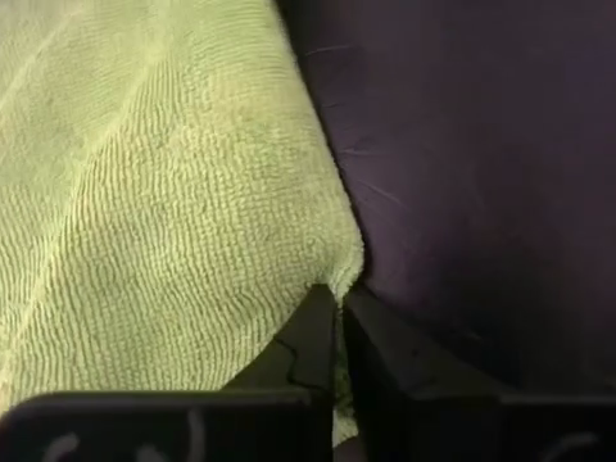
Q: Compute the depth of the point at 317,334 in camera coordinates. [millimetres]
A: It's 76 mm away.
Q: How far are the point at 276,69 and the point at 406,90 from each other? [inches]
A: Straight line: 1.5 in.
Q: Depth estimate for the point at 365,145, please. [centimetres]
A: Its depth is about 11.6 cm.
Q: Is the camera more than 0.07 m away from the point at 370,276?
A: Yes
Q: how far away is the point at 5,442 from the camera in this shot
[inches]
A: About 1.4 in from the camera.
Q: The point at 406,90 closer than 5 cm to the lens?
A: No
